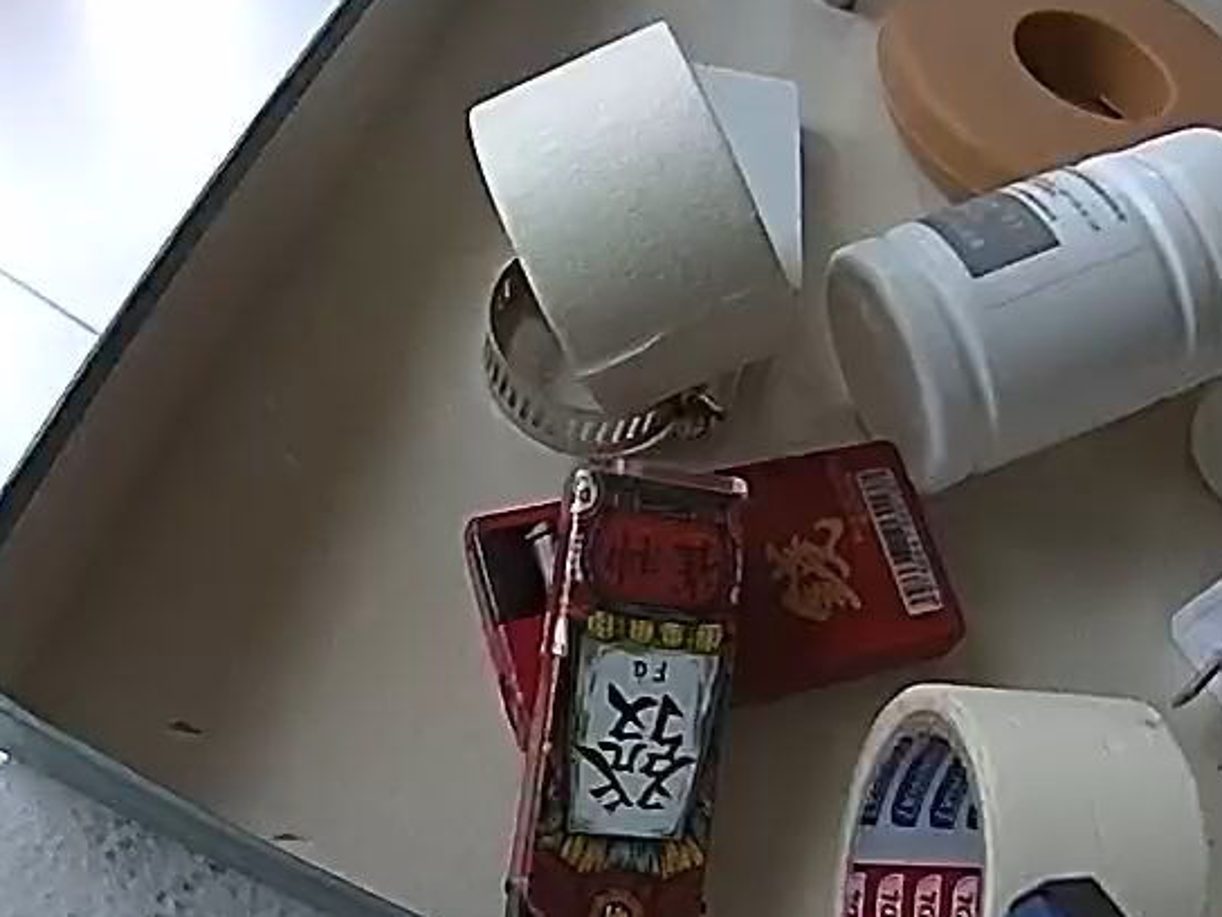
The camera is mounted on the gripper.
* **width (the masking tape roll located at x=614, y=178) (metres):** 0.030
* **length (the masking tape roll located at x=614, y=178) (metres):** 0.046
